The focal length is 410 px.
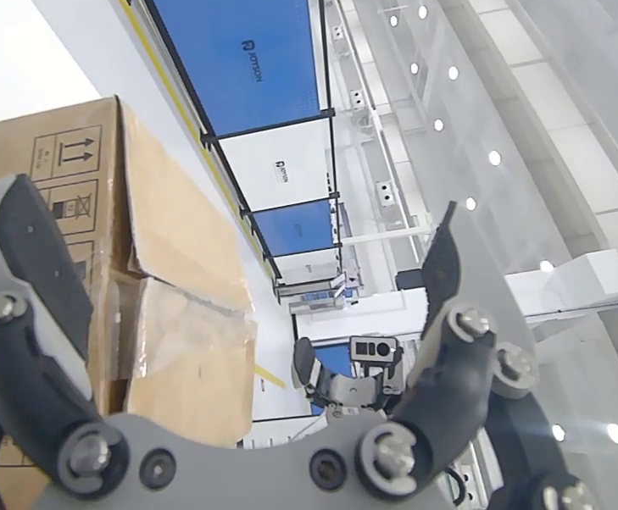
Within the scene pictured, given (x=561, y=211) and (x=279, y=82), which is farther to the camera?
(x=561, y=211)

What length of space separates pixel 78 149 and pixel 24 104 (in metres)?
0.218

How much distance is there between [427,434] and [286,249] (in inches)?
198.99

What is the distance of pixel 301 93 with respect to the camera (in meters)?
2.888

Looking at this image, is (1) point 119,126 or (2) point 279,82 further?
(2) point 279,82

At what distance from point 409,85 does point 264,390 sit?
18.860 ft

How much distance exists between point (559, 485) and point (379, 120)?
746.8 cm

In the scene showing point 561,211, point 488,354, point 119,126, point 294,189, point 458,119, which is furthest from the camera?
point 458,119

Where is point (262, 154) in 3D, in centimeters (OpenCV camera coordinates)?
(-39.1, -86.9, 344.8)

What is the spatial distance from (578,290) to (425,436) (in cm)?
619.1

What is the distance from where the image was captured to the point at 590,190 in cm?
518.4

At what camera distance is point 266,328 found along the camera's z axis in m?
4.883

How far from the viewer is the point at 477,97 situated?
252.32 inches

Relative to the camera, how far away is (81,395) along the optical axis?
0.235ft

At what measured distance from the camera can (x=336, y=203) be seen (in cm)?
430.7

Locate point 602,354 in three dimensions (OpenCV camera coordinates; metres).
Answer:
(3.610, 1.216, 5.678)

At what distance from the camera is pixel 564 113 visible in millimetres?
5363

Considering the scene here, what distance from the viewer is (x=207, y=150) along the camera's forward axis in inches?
129.24

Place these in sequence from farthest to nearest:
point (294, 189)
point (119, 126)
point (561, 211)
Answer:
point (561, 211) → point (294, 189) → point (119, 126)

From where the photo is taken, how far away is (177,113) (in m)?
2.624

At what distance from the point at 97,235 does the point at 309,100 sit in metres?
2.984

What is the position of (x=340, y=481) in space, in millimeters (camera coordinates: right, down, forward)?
(4, 34, 68)

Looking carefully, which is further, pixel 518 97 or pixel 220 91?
pixel 518 97
